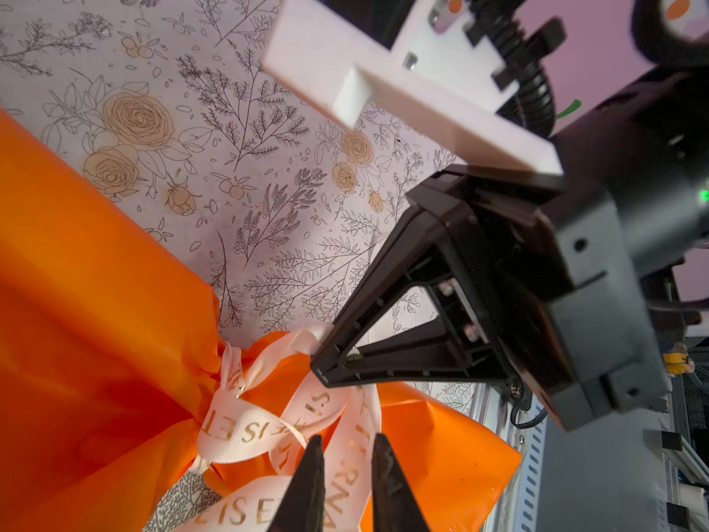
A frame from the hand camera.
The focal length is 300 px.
Find the left/right offset of the orange wrapping paper located at (48, 375) relative to the tips of the gripper. (Unit: mm) Digits only. Positive means left.
133

Tell me whether the jaws would still fall short of the orange wrapping paper located at (48, 375) once pushed 80mm along their axis. Reply YES or NO.
NO

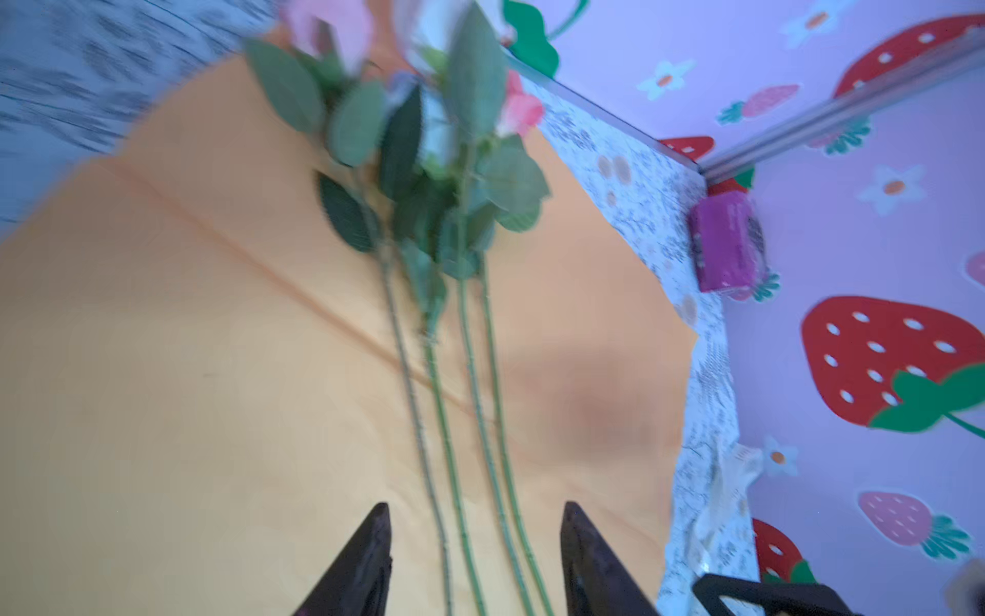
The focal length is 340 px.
Find the left/right offset of the stem located at (487, 304) relative to the tips of the gripper. (Unit: mm) Digits only. Use signs: + is left.
-11

Tell me whether the jaws would still fall short of the stem located at (487, 304) once pushed 420mm along their axis. Reply YES or NO.
NO

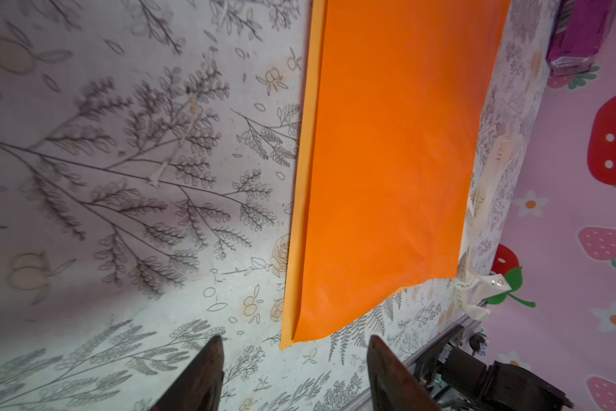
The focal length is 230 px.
Find the left/right offset of the cream ribbon relative to the tips of the gripper. (Unit: mm) Digits only. Use signs: + is left.
-323

Tell me whether the jaws would still fall short of the cream ribbon once pushed 100mm along their axis. Reply YES or NO.
YES

